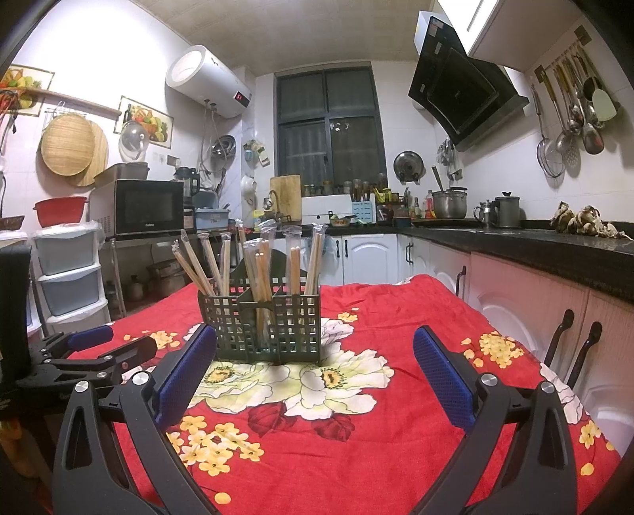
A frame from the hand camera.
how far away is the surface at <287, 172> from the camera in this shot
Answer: 8.2 feet.
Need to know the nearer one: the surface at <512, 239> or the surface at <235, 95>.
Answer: The surface at <512, 239>.
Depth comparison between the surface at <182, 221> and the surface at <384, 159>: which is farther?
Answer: The surface at <384, 159>.
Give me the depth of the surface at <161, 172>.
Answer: 4.8 feet.
